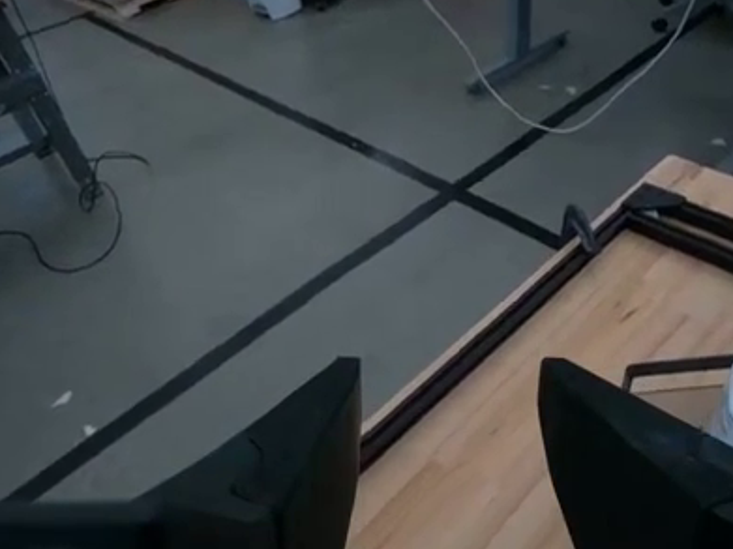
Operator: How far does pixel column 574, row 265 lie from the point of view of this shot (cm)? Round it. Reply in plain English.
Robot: Looks like 73 centimeters.
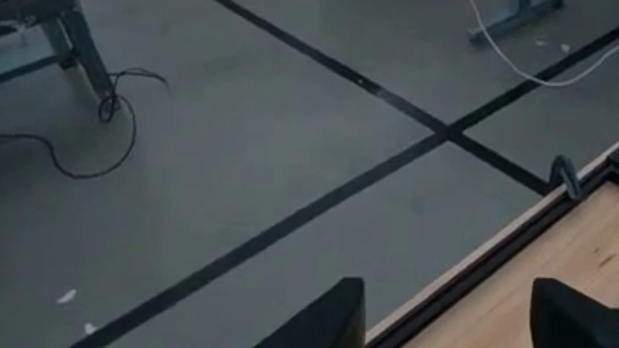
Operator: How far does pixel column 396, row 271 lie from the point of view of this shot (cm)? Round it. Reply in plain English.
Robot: Looks like 177 centimeters.
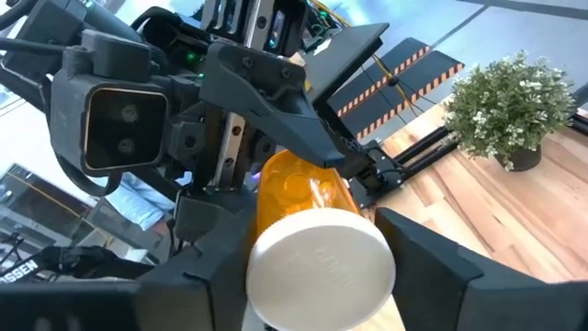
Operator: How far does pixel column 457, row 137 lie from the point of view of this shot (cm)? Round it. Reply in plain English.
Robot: Looks like 54 centimeters.
